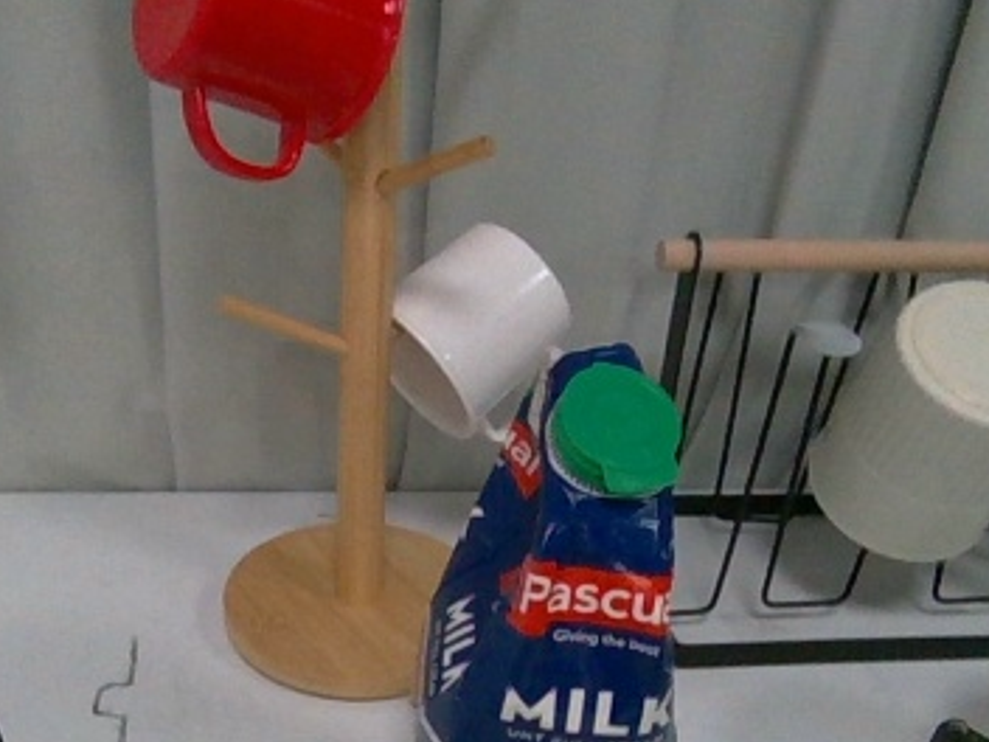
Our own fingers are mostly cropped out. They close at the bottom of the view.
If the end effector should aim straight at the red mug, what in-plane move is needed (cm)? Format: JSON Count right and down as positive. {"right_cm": -3.1, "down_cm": -2.7}
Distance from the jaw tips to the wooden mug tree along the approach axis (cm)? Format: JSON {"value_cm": 35.1}
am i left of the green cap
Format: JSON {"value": true}
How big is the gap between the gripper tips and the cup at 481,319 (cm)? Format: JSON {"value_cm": 37.3}
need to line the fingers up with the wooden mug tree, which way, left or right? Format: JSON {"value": "left"}
